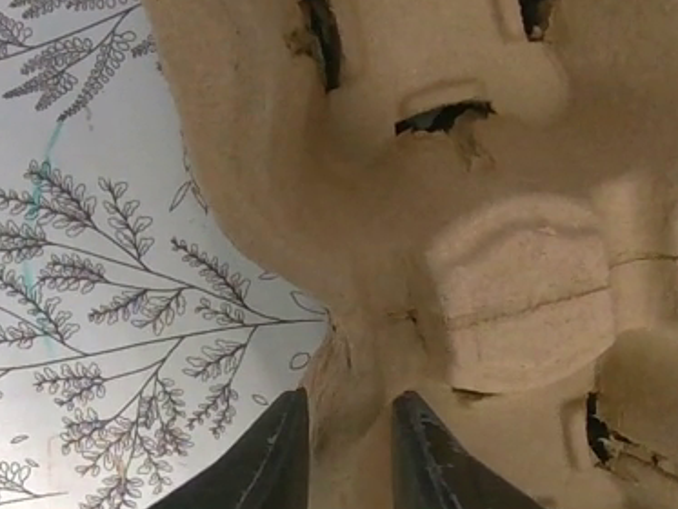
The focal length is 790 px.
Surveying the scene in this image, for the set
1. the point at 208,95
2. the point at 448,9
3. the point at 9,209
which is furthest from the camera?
the point at 9,209

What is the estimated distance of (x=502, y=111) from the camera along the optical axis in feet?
0.540

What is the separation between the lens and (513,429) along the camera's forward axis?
0.543ft

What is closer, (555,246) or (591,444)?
(555,246)

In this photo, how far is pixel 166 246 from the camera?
21.4 cm

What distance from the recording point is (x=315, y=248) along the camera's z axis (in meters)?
0.143

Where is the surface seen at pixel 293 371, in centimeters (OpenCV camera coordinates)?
(-1.3, 3.4, 22.5)

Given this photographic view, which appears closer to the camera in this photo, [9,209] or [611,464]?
[611,464]

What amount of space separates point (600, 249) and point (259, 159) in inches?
2.57

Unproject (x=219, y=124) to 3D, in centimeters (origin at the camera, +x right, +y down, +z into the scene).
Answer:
(-2.0, -2.1, 13.3)

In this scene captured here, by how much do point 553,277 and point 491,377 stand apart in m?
0.022

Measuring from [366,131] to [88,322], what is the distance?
10.1cm

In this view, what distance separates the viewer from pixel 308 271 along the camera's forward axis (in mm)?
142

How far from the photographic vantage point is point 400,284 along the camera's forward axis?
145 millimetres

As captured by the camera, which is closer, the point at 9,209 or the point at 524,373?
the point at 524,373

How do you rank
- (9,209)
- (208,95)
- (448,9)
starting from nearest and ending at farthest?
(208,95) < (448,9) < (9,209)

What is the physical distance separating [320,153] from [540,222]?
0.045 m

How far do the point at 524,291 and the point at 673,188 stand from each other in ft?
0.111

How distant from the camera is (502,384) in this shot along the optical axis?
0.481ft

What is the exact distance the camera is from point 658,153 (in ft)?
0.483

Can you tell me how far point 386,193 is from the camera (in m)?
0.157

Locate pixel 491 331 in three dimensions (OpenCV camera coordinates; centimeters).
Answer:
(2.8, 1.4, 14.4)

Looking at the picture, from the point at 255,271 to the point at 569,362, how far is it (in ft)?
0.319
